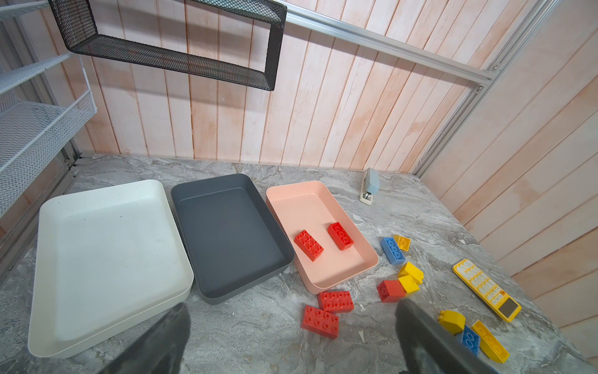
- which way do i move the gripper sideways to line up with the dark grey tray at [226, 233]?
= left
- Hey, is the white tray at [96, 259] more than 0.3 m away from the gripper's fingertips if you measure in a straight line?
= Yes
